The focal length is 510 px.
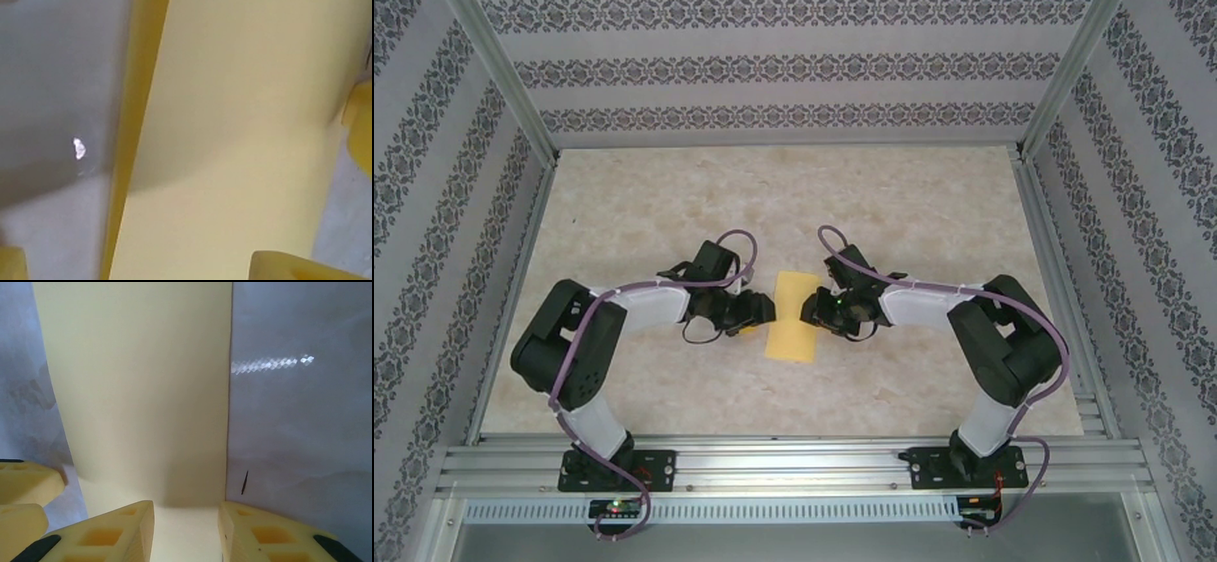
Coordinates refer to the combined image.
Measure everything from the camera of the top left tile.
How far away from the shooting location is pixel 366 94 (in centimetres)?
16.1

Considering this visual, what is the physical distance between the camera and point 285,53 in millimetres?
133

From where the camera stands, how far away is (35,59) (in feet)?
0.275

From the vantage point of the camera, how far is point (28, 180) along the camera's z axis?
92 millimetres

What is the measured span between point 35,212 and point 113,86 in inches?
1.12

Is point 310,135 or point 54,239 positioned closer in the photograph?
point 54,239

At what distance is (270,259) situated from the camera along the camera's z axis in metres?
0.089

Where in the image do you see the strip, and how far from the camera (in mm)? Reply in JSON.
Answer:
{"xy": [272, 34], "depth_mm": 126}

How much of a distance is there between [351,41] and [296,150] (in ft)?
0.121

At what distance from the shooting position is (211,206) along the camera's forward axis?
0.441ft

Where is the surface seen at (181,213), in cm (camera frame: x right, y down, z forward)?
(-0.1, 1.8, 12.7)

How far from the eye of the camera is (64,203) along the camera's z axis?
0.101 m

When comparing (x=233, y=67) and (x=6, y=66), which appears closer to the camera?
(x=6, y=66)

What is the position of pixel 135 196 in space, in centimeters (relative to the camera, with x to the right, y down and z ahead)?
(-1.1, 1.2, 11.2)

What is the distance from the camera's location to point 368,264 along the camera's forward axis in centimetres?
23.8

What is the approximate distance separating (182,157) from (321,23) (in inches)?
2.22

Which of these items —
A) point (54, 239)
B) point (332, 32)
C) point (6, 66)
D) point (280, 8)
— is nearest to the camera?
point (6, 66)
